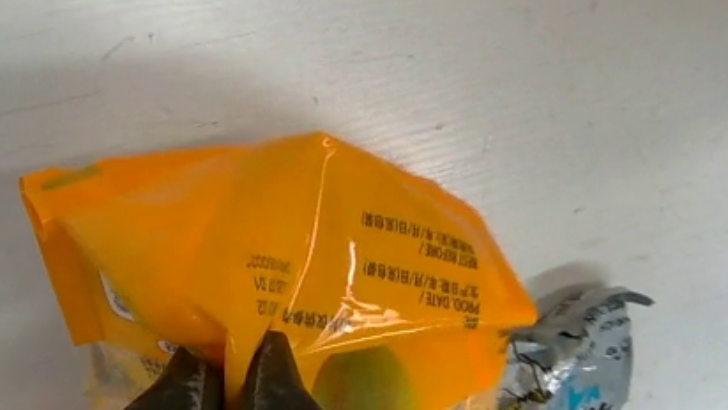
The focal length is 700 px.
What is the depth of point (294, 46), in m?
0.20
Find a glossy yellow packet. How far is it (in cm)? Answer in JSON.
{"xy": [205, 248], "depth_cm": 13.6}
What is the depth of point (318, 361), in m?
0.15
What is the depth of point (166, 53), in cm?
19.6
